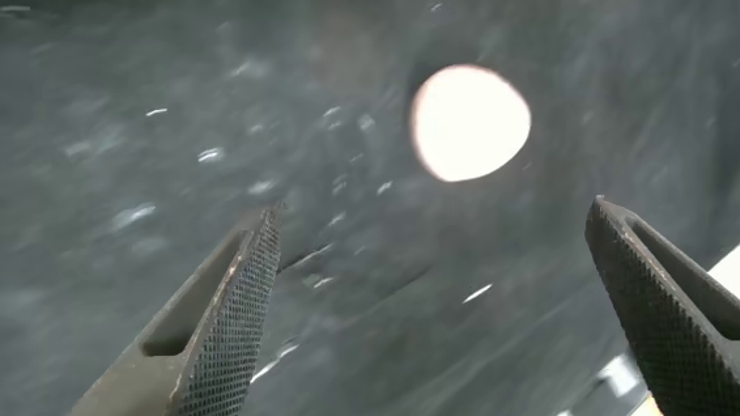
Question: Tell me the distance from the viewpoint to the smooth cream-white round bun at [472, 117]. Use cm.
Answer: 25.1 centimetres.

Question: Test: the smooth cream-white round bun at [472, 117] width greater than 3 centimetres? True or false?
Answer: True.

